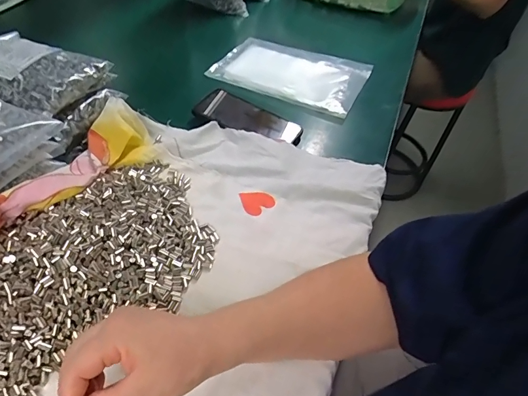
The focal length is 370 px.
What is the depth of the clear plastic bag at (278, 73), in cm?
68.4
